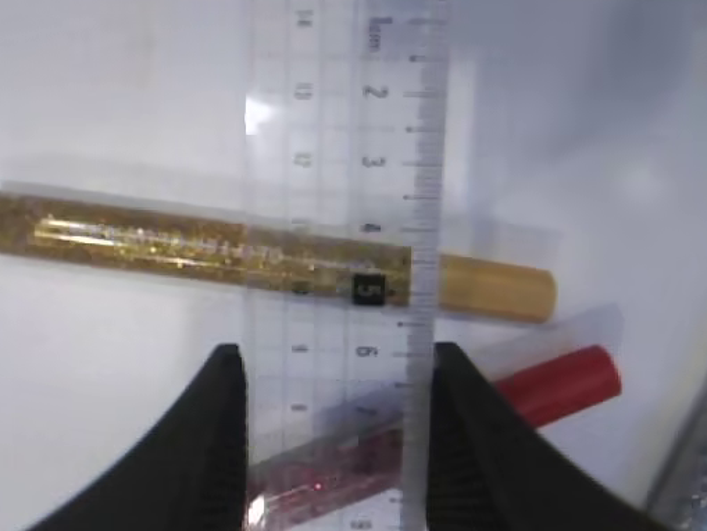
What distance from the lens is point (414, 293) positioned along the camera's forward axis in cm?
11.4

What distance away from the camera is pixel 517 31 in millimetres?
157

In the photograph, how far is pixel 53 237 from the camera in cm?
14.9

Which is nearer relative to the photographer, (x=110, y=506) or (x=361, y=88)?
(x=110, y=506)

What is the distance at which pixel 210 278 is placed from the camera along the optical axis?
6.08 inches

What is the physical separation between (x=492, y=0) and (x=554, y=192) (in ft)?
0.156

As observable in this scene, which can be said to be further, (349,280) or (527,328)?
(527,328)

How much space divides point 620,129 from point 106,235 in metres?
0.122

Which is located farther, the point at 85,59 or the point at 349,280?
the point at 85,59

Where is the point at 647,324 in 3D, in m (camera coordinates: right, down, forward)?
(0.073, 0.014, 0.173)

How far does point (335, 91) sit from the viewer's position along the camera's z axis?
0.109 metres

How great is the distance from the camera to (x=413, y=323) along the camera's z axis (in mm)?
116

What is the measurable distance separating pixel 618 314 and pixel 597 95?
0.054 meters

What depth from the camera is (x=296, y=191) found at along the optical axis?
11.3 cm

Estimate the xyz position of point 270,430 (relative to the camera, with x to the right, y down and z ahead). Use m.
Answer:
(-0.015, 0.029, 0.123)

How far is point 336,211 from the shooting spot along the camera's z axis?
4.42 inches

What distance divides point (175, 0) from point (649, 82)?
0.112 m

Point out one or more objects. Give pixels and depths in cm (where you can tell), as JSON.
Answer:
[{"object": "red glue tube", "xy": [559, 384], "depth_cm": 16.2}, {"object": "clear ruler", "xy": [350, 123]}, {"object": "gold glue tube", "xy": [113, 235], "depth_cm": 14.9}]
